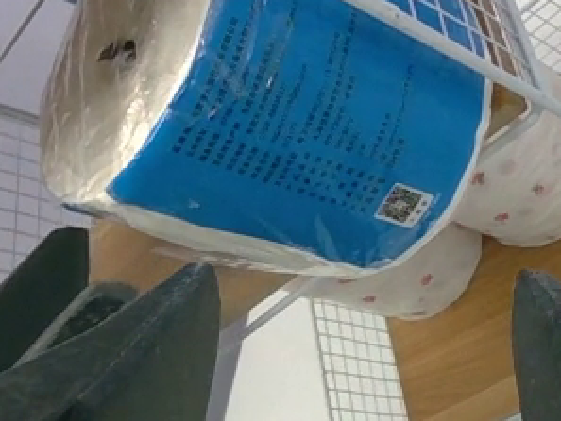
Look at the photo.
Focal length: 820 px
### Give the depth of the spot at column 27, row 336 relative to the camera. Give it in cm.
32 centimetres

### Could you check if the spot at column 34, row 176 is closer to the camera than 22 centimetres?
no

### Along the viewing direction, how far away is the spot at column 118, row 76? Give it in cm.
23 centimetres

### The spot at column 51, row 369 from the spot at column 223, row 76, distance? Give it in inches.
5 inches

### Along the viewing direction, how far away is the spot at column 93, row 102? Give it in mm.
243 millimetres

